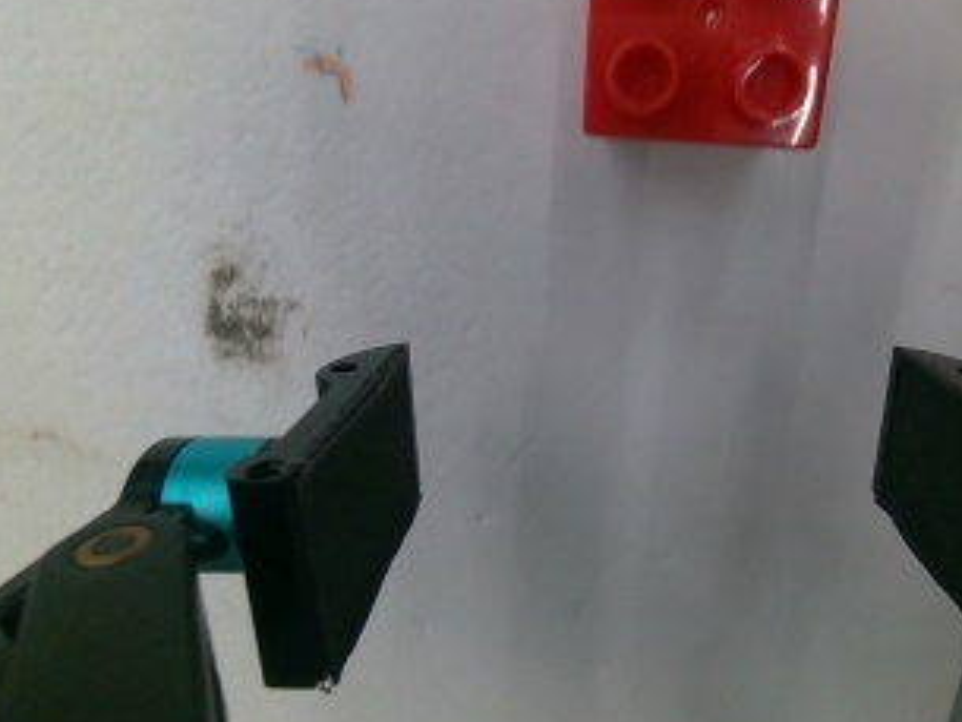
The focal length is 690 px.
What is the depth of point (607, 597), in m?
0.163
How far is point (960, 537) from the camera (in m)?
0.082
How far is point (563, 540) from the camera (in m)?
0.160
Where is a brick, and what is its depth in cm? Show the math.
Location: (711, 58)
Edges: (588, 63), (827, 63)
Size in the image = 827 - 588 = 239 px
True size ≈ 3.1 cm
Distance = focal length * true size / size in the image = 690 * 3.1 / 239 = 8.9 cm
